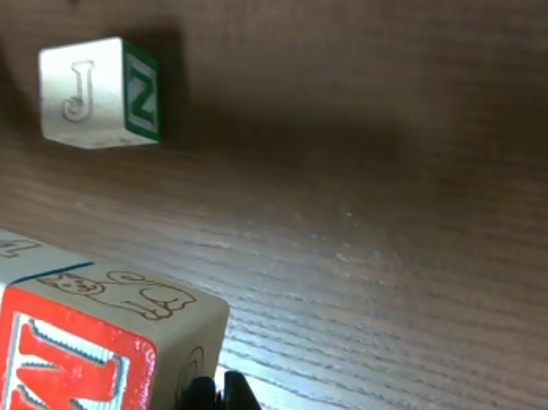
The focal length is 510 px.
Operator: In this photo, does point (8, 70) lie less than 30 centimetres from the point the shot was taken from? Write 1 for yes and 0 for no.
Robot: 1
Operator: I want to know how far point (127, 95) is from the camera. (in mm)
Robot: 157 millimetres
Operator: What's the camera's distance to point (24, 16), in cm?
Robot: 19.4 centimetres
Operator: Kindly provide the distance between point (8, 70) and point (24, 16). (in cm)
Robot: 2.2 centimetres
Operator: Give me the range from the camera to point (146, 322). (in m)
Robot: 0.082 metres
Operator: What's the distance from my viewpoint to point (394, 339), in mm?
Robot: 169 millimetres
